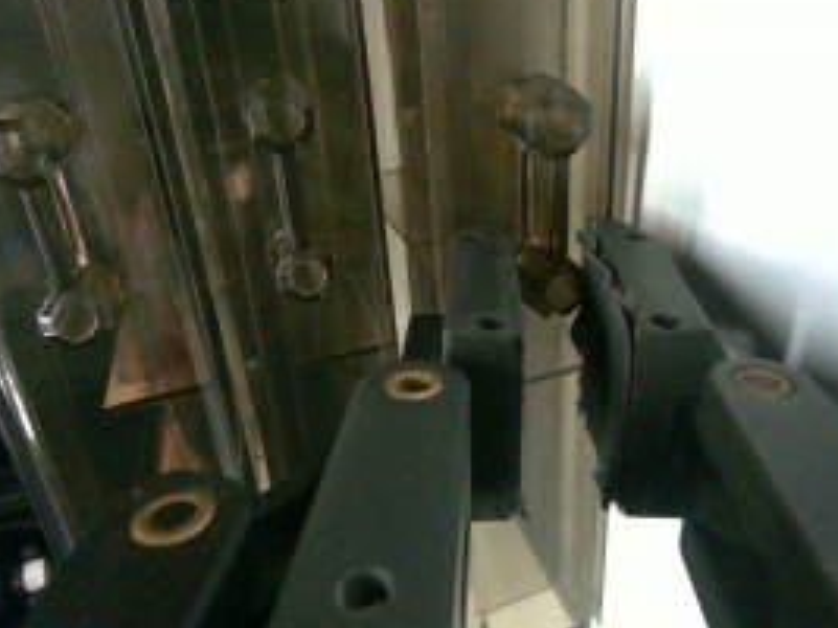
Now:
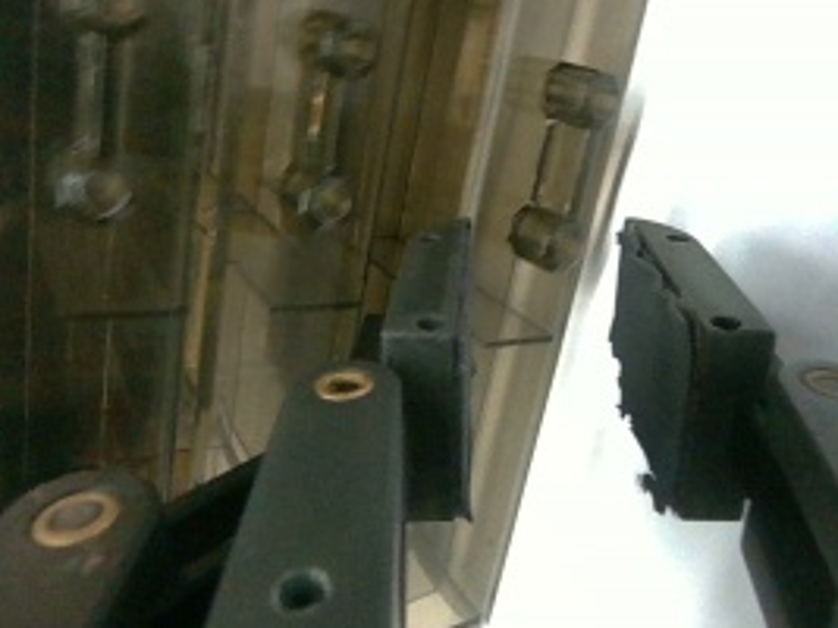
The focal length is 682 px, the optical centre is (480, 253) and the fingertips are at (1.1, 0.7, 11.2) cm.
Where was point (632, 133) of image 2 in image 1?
[646, 128]
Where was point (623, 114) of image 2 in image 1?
[633, 109]
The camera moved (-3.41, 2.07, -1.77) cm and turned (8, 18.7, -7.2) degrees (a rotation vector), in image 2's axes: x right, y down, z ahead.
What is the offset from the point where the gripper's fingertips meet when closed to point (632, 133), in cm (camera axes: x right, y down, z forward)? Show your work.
Same point in image 1: (646, 128)
Lens distortion: small
Corrected for the turn = (646, 128) rotated by (-8, -18.7, 7.2) degrees = (427, 234)
Shift in x = 427 - 632 = -205 px
Pixels from centre = 427 - 480 = -53 px
Depth = (focal length * move right - pixels from centre * move ahead) / shift = (682 * (-3.41) - (-53) * (-1.77)) / (-205) = (-2325.62 - 93.81) / (-205) = -2419.43 / (-205) = 11.8 cm
Right of the camera = (x - centre x) * depth / focal length = (632 - 480) * 11.8 / 682 = 2.6 cm
Down from the camera = (y - centre y) * depth / focal length = (133 - 253) * 11.8 / 682 = -2.1 cm
From the fingertips = (right, down, depth) - fingertips = (2.6, -2.1, 11.8) - (1.1, 0.7, 11.2) = (1.5, -2.8, 0.6) cm
Between the fingers? no
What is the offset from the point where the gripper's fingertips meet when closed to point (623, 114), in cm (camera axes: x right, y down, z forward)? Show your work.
Same point in image 1: (633, 109)
Lens distortion: small
Corrected for the turn = (633, 109) rotated by (-8, -18.7, 7.2) degrees = (417, 214)
Shift in x = 417 - 623 = -206 px
Pixels from centre = 417 - 480 = -63 px
Depth = (focal length * move right - pixels from centre * move ahead) / shift = (682 * (-3.41) - (-63) * (-1.77)) / (-206) = (-2325.62 - 111.51) / (-206) = -2437.13 / (-206) = 11.8 cm
Right of the camera = (x - centre x) * depth / focal length = (623 - 480) * 11.8 / 682 = 2.5 cm
Down from the camera = (y - centre y) * depth / focal length = (114 - 253) * 11.8 / 682 = -2.4 cm
From the fingertips = (right, down, depth) - fingertips = (2.5, -2.4, 11.8) - (1.1, 0.7, 11.2) = (1.4, -3.1, 0.6) cm
Between the fingers? no
